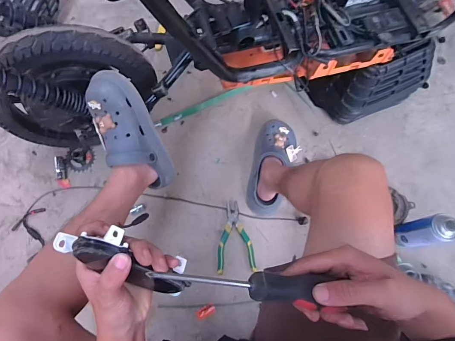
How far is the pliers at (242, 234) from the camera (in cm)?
86.5
